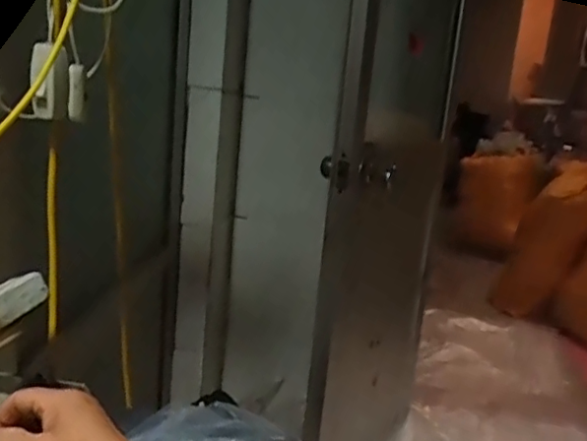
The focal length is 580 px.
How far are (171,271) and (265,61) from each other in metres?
0.541

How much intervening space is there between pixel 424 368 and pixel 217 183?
168.3cm

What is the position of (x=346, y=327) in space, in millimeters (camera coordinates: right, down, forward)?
(127, 257, 1387)

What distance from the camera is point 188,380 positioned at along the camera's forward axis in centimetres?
140.6

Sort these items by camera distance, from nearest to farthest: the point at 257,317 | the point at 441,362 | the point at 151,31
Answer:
the point at 151,31 → the point at 257,317 → the point at 441,362

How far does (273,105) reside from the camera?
4.728ft

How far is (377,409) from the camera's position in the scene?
4.915 feet

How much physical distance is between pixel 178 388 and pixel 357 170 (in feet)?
2.287

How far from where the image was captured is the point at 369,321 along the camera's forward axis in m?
1.391

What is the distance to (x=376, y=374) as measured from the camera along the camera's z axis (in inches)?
57.85

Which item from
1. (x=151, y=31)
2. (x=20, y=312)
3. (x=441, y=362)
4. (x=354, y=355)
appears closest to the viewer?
(x=20, y=312)

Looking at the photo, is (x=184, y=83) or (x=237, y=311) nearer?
(x=184, y=83)

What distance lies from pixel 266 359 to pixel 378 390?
1.357ft

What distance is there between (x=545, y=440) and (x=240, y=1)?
143.6cm

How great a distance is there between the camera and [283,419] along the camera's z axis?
4.210ft

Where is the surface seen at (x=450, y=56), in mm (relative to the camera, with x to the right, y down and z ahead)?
(340, -355, 1249)

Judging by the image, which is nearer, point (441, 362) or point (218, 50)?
point (218, 50)

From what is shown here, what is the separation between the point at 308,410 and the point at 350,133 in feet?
1.904

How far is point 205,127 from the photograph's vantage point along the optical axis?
129.2 centimetres

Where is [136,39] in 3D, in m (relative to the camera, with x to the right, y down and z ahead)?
(-0.310, -0.357, 1.138)

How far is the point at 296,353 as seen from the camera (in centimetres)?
176.6

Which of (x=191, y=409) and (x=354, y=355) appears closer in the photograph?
(x=191, y=409)

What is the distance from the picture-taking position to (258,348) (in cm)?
177.8
